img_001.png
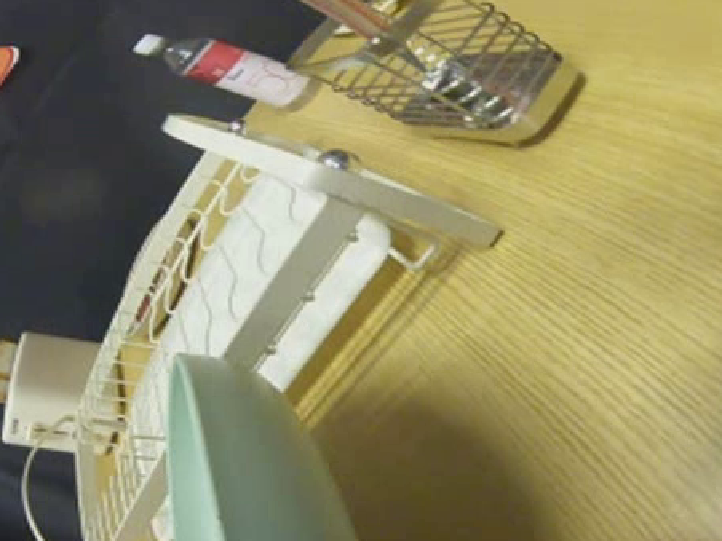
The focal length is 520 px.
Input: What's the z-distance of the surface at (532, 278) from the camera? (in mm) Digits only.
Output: 182
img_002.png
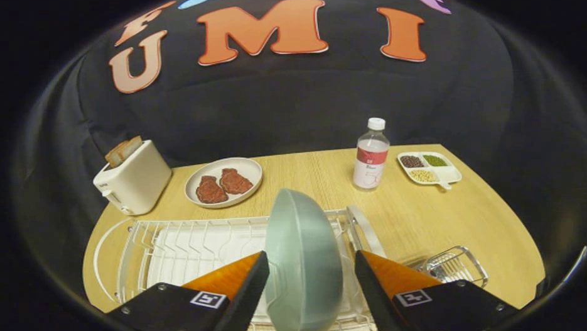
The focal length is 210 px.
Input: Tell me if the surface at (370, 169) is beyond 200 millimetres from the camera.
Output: Yep
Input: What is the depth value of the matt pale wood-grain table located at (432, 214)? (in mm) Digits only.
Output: 330
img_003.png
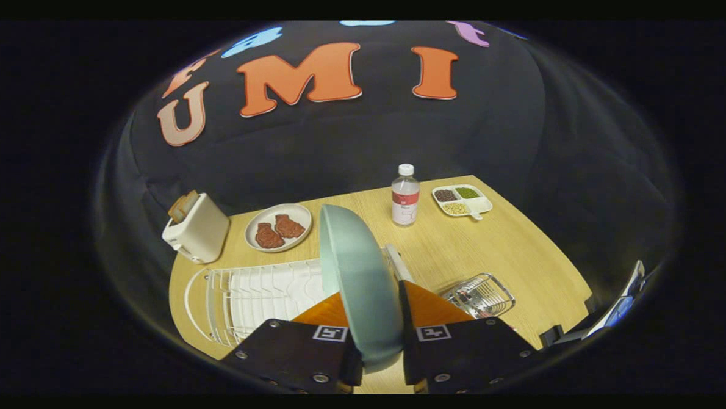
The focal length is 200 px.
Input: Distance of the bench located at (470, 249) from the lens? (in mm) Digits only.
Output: 385
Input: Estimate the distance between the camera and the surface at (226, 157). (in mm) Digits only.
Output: 522
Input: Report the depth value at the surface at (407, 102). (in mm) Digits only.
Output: 489
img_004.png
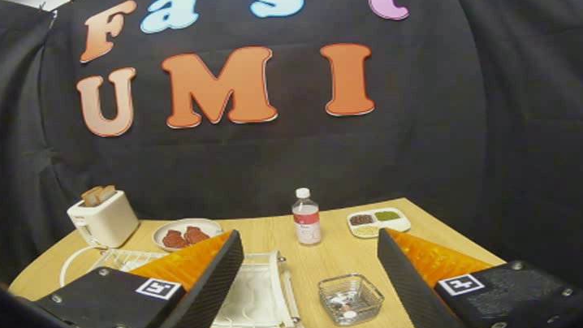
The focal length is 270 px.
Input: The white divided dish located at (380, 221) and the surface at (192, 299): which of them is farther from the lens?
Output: white divided dish located at (380, 221)
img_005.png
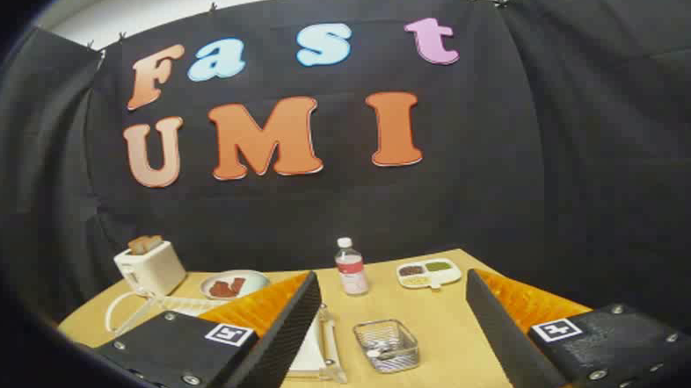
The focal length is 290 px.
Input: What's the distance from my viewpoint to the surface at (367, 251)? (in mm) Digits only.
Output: 856
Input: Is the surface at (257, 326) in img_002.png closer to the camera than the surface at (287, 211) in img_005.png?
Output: Yep
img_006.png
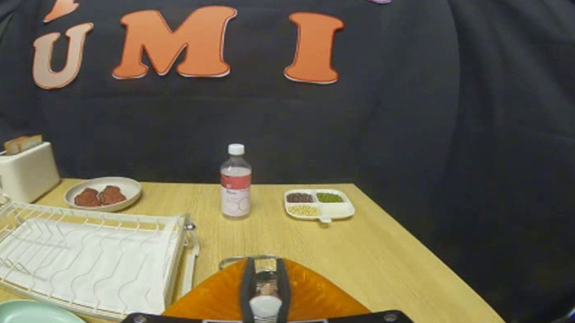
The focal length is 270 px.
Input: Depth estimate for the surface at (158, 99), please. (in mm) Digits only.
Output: 651
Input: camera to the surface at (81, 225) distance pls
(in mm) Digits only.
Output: 390
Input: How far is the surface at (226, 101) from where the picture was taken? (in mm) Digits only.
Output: 681
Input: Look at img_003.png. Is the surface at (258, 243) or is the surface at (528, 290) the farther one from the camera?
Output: surface at (258, 243)
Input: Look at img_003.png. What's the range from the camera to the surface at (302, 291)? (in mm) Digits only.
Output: 343
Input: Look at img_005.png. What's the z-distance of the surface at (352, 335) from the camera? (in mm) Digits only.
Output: 462
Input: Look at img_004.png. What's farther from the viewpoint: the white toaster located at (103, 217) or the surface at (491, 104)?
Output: surface at (491, 104)
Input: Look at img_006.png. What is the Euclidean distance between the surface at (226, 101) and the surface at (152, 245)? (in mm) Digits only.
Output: 461
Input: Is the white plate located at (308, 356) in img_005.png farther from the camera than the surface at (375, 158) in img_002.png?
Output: Yep
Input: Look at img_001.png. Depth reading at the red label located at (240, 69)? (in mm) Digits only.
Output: 448
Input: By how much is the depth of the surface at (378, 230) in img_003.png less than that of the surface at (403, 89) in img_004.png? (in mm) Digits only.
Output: 298
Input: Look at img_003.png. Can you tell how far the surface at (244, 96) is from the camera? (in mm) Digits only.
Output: 409
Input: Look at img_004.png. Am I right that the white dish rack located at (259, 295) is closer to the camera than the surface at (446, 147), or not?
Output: Yep
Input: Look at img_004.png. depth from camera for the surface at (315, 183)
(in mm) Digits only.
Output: 817
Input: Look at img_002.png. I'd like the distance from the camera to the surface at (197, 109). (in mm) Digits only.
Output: 545
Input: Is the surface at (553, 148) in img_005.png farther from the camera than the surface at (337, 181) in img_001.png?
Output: Yep
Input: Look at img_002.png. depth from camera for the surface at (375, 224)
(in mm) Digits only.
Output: 330
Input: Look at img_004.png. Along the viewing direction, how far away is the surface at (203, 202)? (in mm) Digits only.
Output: 824
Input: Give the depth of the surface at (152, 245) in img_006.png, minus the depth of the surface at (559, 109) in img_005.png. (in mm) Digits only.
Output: -323
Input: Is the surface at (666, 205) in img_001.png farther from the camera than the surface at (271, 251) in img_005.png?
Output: Nope
